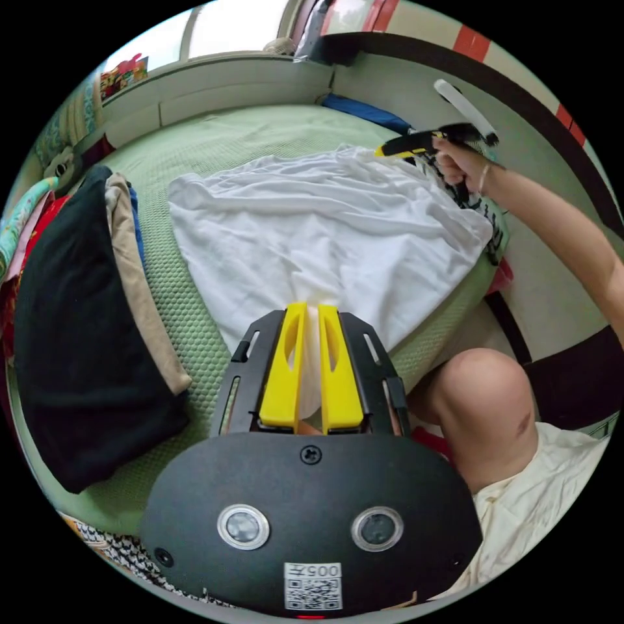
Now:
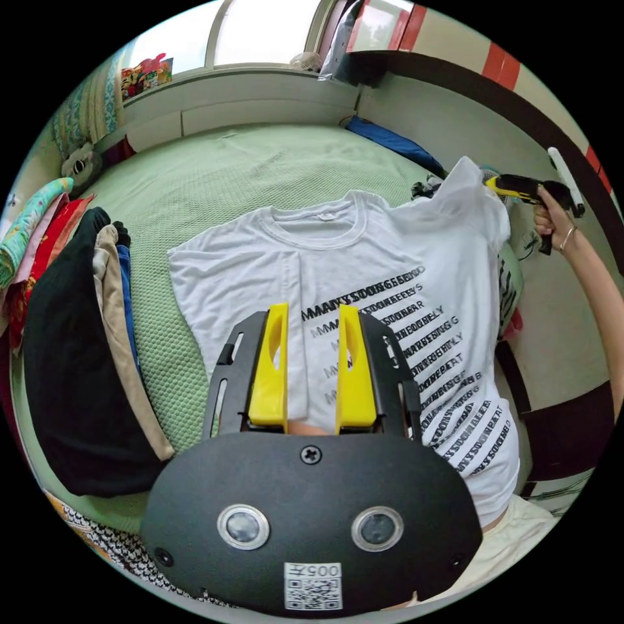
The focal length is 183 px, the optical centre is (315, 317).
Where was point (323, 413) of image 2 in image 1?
[361, 307]
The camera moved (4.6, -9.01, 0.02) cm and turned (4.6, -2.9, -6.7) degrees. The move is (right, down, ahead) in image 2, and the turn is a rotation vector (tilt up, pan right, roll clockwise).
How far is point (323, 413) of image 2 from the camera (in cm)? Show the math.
In image 1: (361, 307)
Lens distortion: too large to triangulate
Estimated depth ≈ 17.6 cm
